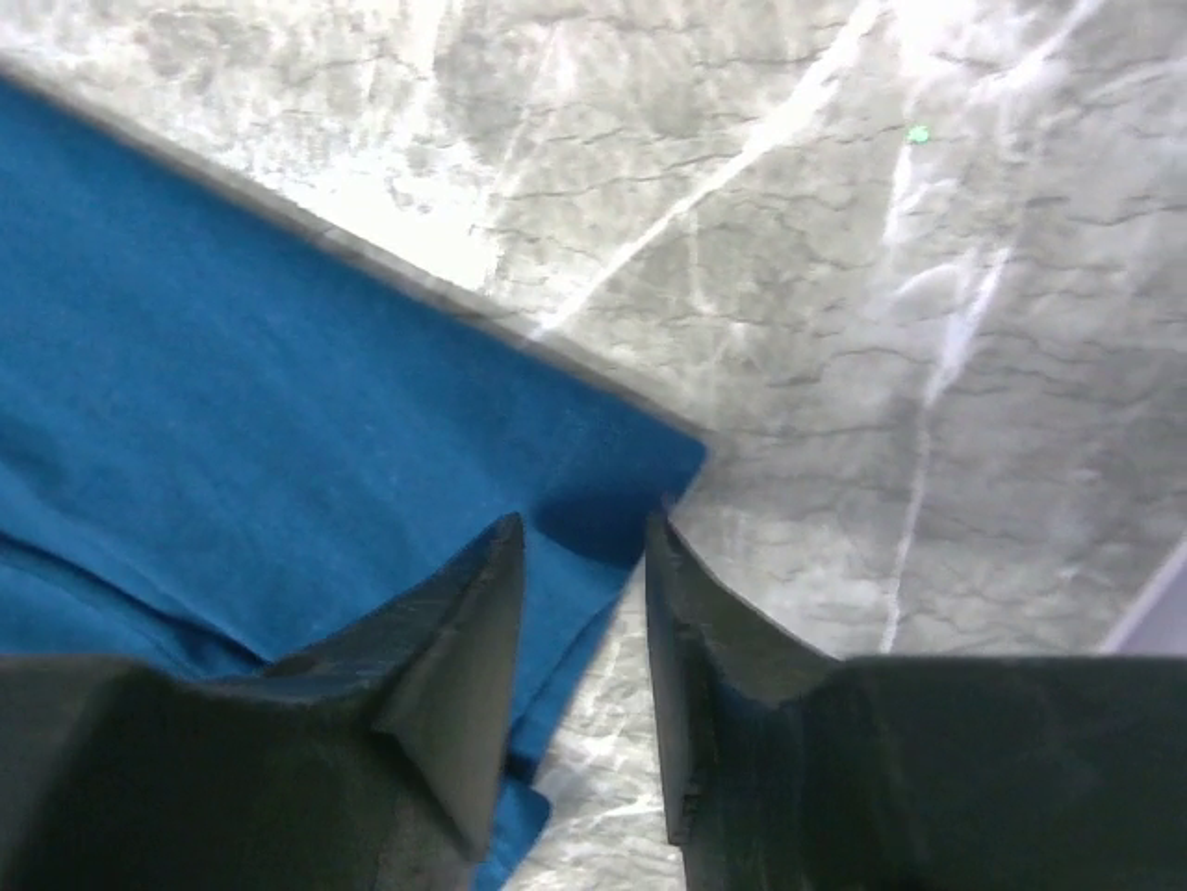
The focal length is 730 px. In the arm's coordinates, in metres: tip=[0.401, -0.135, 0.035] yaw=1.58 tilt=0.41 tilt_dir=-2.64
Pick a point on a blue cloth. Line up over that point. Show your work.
Blue cloth: pixel (253, 440)
Spot straight below the gripper: (601, 484)
Gap right in the image ≈ -0.089 m
Gap up in the image ≈ 0.001 m
Image right, in the arm's axes = (cos(yaw), sin(yaw)) = (cos(1.58), sin(1.58)) = (-0.009, 1.000)
Image up, in the arm's axes = (-sin(yaw), cos(yaw)) = (-1.000, -0.009)
Move = gap right · image right + gap up · image up = -0.089 · (-0.009, 1.000) + 0.001 · (-1.000, -0.009) = (0.000, -0.089) m
Target = tip + move = (0.401, -0.135) + (0.000, -0.089) = (0.401, -0.224) m
Length of the move = √(0.000² + (-0.089)²) = 0.089 m
Lined up before moving (within 0.02 m)? 0.089 ≥ 0.02, so no
